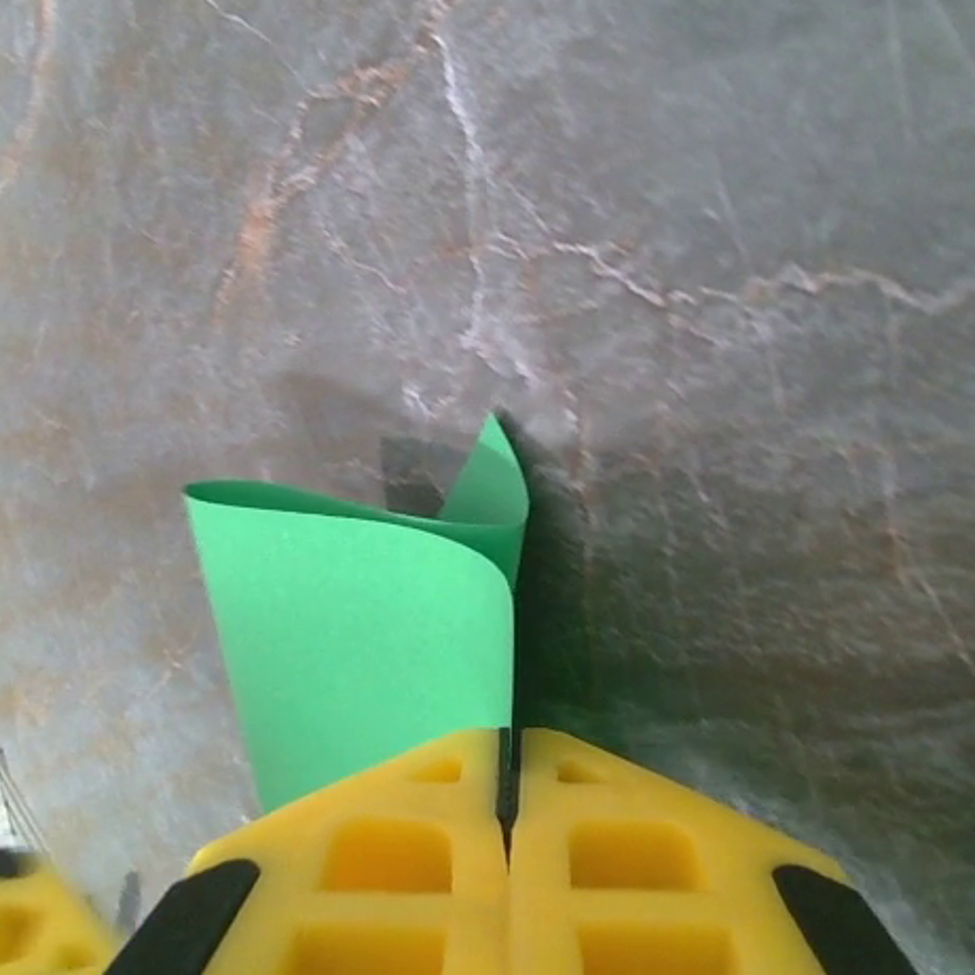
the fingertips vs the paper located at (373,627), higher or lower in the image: lower
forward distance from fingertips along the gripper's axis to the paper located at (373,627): 2.9cm
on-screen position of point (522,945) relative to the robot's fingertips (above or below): below
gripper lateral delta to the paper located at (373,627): left by 2.1cm
